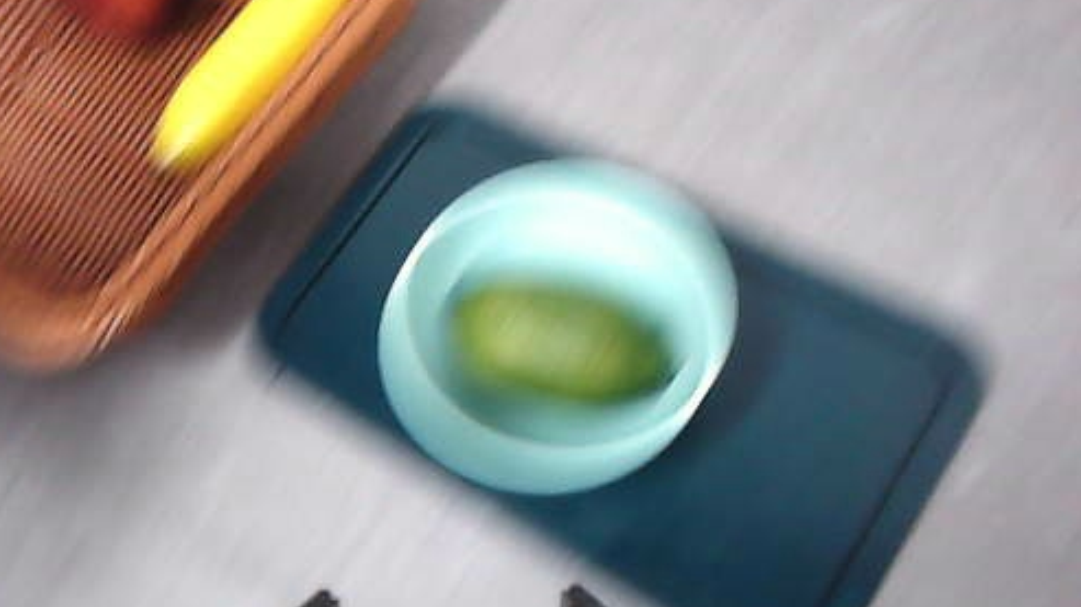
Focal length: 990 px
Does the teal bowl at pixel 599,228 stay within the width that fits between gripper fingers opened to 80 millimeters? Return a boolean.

false

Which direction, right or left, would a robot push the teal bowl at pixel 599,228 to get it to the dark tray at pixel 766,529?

right

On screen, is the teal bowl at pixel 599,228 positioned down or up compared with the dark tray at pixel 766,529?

up

